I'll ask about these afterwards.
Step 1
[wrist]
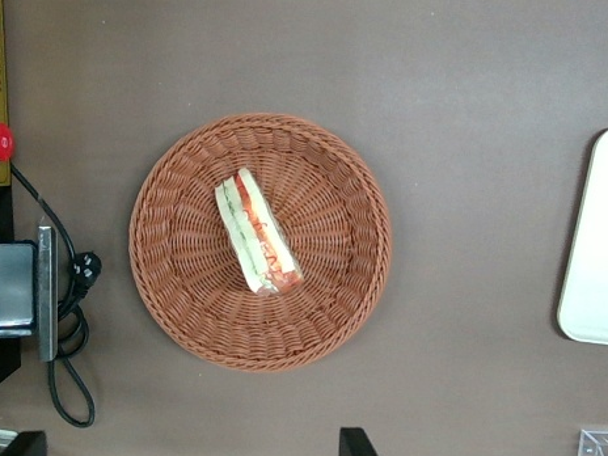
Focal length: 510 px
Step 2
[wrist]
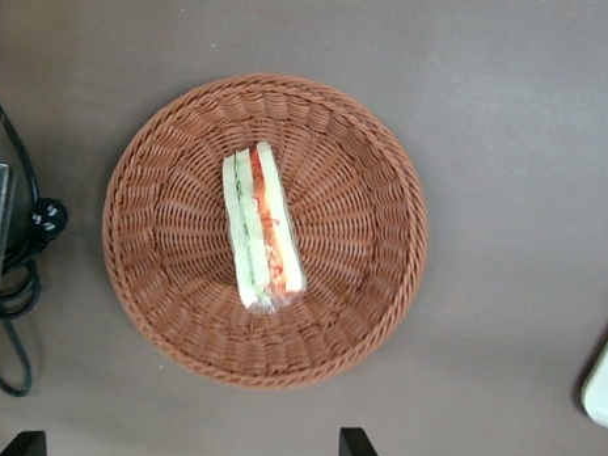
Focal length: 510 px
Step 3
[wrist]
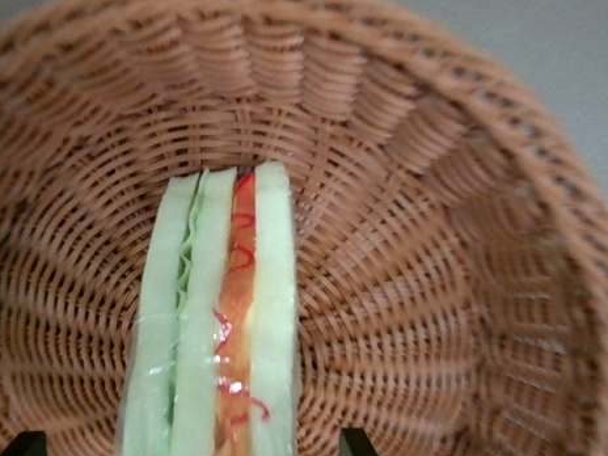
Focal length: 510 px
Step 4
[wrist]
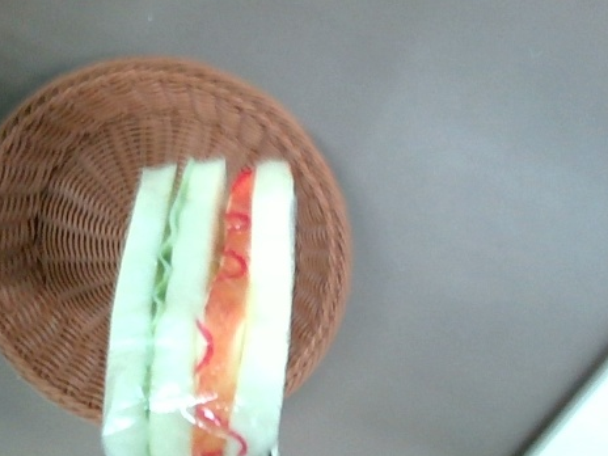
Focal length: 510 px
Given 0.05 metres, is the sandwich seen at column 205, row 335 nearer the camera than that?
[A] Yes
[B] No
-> B
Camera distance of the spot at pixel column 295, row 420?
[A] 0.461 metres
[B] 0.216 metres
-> A
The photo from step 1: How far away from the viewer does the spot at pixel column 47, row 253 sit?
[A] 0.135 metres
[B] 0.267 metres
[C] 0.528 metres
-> C
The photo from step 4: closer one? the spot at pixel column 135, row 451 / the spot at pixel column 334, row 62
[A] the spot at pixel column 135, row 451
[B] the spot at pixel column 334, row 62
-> A
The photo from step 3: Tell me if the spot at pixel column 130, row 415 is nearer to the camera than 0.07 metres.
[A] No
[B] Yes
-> A
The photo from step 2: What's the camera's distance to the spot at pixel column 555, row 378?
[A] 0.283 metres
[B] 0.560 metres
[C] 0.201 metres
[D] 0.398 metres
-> B
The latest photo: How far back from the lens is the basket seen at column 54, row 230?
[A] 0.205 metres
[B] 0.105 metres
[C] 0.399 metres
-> C
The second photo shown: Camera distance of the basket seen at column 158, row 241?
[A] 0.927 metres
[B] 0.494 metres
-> B
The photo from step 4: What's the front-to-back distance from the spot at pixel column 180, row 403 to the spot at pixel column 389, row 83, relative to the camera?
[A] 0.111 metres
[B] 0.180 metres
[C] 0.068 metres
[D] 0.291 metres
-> D
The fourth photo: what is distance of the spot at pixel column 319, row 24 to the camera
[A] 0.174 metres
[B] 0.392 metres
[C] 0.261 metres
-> B
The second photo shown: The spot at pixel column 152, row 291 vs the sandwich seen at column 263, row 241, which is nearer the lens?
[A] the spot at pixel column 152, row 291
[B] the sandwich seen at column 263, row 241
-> B
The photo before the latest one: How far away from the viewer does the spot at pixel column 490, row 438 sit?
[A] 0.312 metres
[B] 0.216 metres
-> B
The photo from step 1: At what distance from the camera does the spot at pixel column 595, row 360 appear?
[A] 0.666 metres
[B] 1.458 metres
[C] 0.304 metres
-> A
